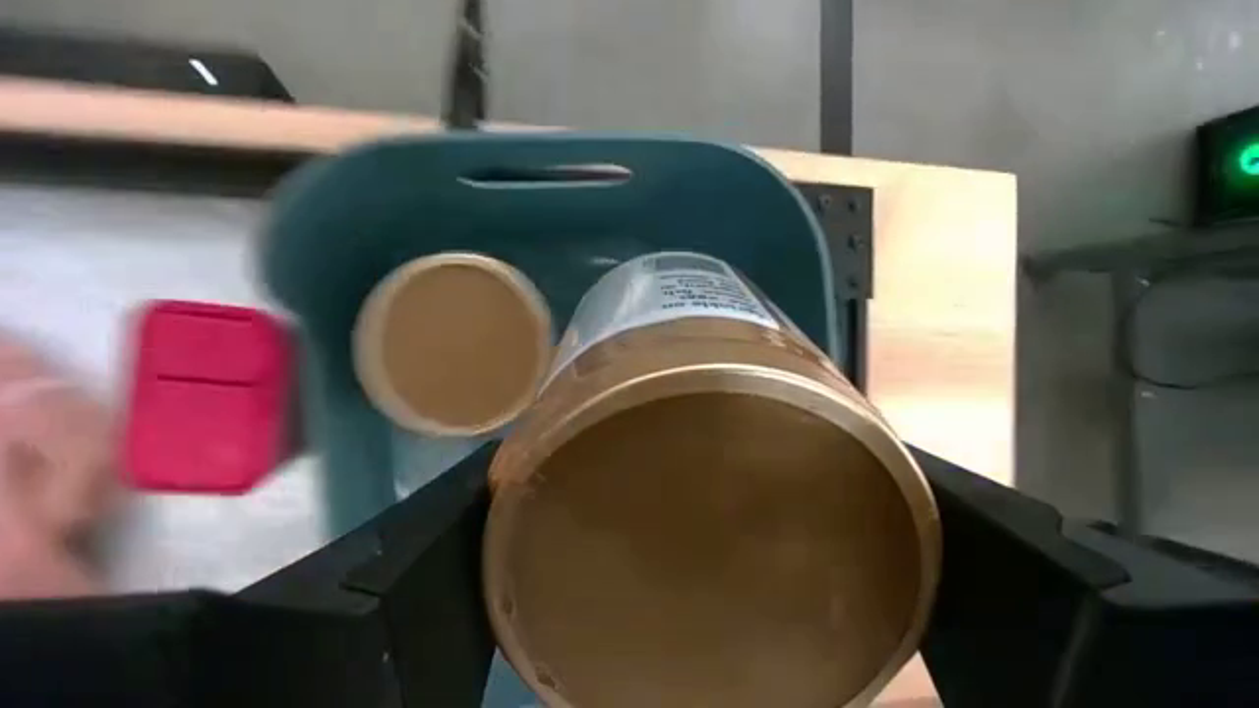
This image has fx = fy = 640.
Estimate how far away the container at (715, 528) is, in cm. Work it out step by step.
True size ≈ 5.3 cm
Edge pixels: (492, 479), (923, 479)
Apparent size = 923 - 492 = 431 px
Distance = focal length · true size / apparent size = 640 · 5.3 / 431 = 7.9 cm
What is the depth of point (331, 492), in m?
0.25
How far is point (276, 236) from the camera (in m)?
0.21
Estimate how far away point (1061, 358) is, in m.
1.48
